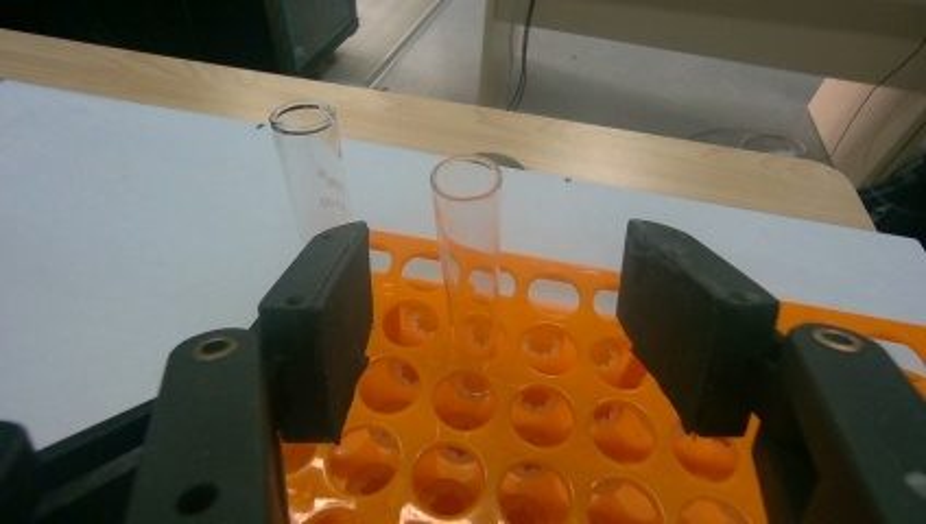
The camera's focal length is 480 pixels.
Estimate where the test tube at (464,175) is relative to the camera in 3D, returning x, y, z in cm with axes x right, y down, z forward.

(0.0, -1.8, 10.1)

